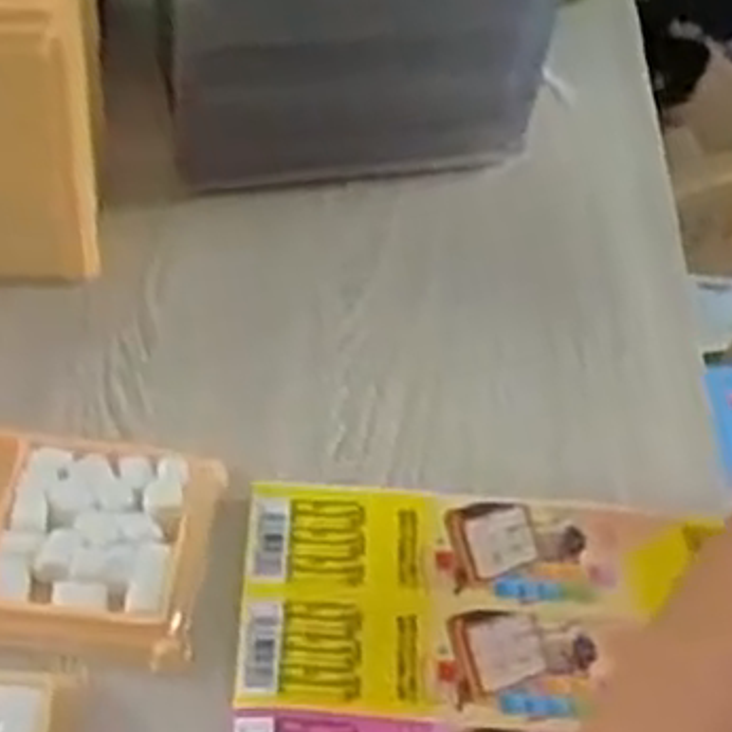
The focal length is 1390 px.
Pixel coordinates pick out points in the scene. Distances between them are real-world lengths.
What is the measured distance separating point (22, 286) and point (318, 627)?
7.71 inches

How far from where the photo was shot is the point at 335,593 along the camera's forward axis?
16.32 inches

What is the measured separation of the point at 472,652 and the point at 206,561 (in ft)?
0.278

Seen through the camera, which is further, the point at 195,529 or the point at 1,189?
the point at 1,189

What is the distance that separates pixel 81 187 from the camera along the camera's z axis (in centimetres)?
49.6

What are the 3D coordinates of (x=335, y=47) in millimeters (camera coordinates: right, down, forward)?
(-12, -119, 534)

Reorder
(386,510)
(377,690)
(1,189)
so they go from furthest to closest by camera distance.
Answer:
1. (1,189)
2. (386,510)
3. (377,690)

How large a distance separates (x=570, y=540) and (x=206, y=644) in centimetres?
11.8

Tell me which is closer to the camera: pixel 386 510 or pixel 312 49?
pixel 386 510

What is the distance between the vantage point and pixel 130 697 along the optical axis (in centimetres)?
38.9

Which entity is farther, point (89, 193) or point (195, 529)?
point (89, 193)

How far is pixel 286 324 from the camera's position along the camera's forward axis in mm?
581

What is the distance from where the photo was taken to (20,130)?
48.1cm

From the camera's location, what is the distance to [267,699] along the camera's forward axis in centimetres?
38.7

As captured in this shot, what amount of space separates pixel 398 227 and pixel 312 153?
65mm

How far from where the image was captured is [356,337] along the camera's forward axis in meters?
0.540

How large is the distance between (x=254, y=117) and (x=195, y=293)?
0.242 feet

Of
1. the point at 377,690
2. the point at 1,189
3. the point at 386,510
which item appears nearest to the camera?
the point at 377,690

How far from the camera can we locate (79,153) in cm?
48.8

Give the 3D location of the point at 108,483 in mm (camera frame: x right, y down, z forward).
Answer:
(-80, 37, 429)

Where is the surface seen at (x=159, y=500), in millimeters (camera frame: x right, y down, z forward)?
(-64, 42, 429)

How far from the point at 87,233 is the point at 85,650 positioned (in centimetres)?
17.0

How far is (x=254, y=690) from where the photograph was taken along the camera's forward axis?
389 mm
